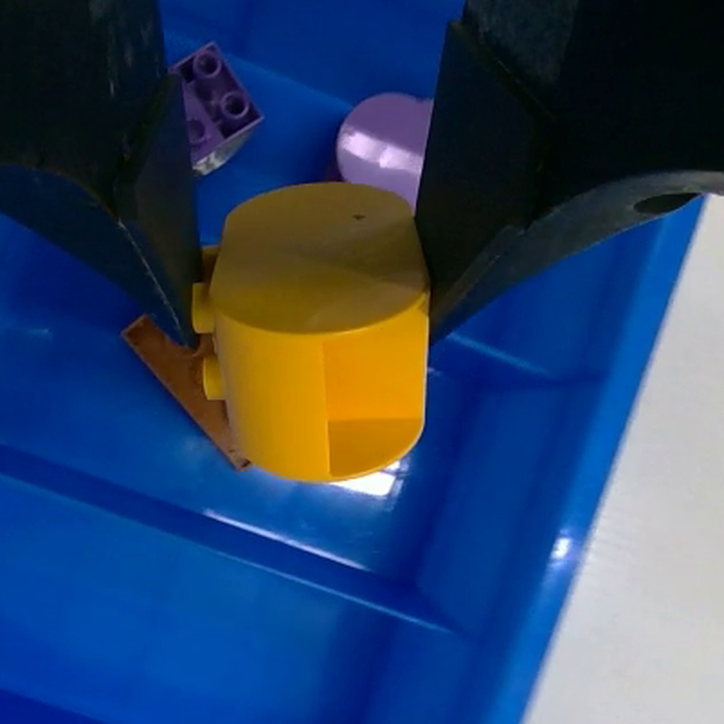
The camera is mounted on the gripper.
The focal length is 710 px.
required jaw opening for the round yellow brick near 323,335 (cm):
3.7
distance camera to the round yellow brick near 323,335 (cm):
11.0
